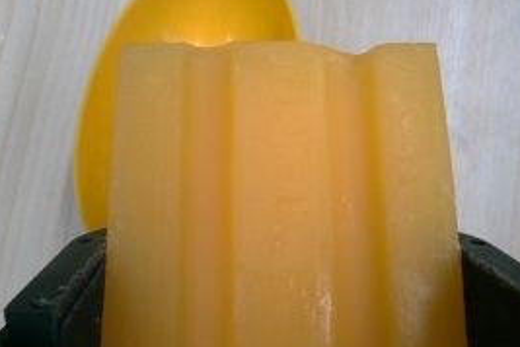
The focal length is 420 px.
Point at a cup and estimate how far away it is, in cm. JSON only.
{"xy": [283, 234], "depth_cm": 7.8}
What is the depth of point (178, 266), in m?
0.079
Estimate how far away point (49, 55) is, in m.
0.212
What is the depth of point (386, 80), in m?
0.084
